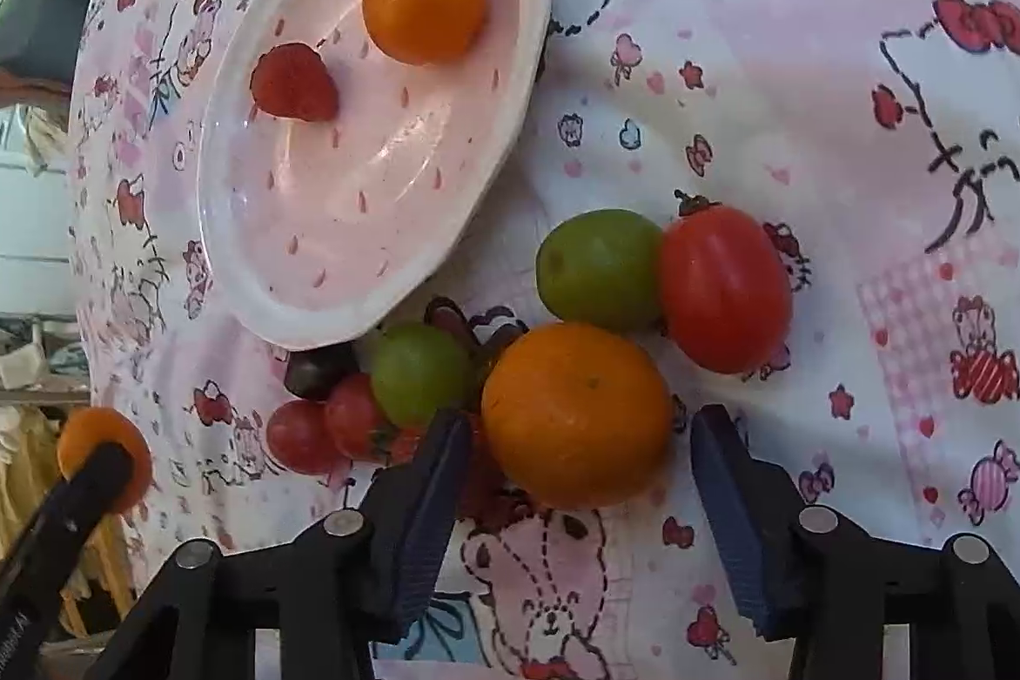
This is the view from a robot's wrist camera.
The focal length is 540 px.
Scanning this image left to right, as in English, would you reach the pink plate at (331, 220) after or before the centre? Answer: before
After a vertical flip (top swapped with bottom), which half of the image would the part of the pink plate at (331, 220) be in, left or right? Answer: left
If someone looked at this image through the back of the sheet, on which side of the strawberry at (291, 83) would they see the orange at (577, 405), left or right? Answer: left
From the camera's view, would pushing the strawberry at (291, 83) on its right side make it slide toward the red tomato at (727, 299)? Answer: no
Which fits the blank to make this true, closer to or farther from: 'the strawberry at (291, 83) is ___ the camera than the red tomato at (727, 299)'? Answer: farther from
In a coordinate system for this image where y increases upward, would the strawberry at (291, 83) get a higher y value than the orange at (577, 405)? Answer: yes
